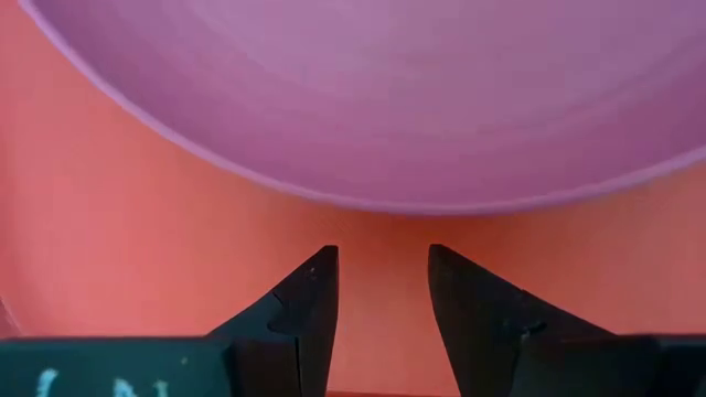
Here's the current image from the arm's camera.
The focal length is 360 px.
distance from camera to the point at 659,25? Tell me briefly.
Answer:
I'd estimate 10.2 centimeters.
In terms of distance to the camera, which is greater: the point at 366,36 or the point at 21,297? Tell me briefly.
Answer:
The point at 21,297, I'd say.
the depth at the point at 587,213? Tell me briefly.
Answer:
Estimated at 11.4 centimeters.
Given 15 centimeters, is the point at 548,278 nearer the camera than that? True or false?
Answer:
True.
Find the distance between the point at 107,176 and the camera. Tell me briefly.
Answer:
I'd say 13.3 centimeters.
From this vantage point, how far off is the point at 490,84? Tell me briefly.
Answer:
10.9 centimeters.
